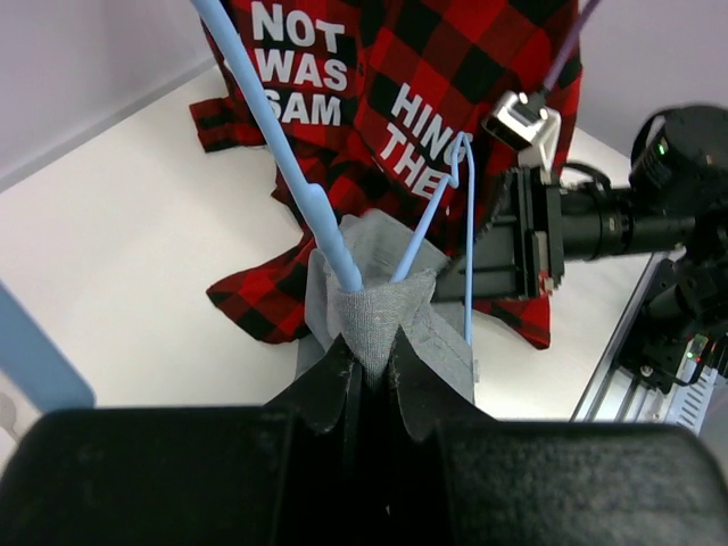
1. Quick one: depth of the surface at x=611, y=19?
65.3 cm
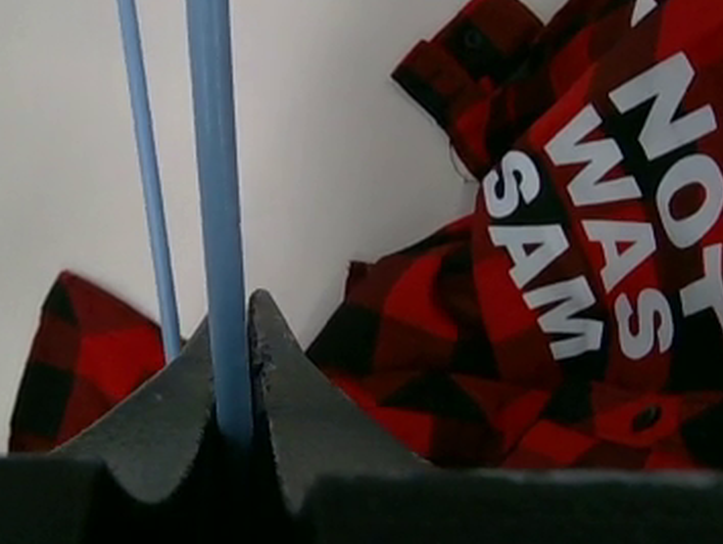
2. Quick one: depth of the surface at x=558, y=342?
40.2 cm
